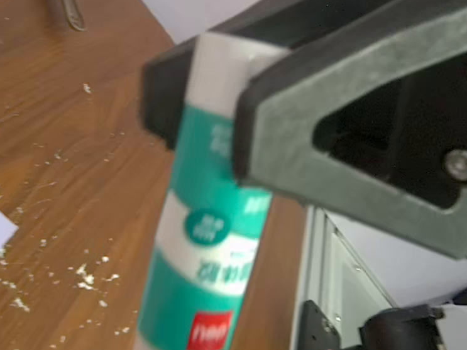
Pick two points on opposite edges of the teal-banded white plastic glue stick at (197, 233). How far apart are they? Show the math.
Physical span: about 2.2 cm
Opposite edges: (158, 225), (257, 245)
Apparent span = sqrt((257 - 158)^2 + (245 - 225)^2) = 101 px
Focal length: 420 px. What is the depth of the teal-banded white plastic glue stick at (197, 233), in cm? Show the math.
Depth = focal length * physical span / apparent span = 420 * 2.2 / 101 = 9.1 cm
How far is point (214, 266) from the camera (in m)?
0.090
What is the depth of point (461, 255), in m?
0.105
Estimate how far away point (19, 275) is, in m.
0.282
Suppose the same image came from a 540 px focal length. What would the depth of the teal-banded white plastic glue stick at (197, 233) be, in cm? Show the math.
Depth = focal length * physical span / apparent span = 540 * 2.2 / 101 = 11.8 cm
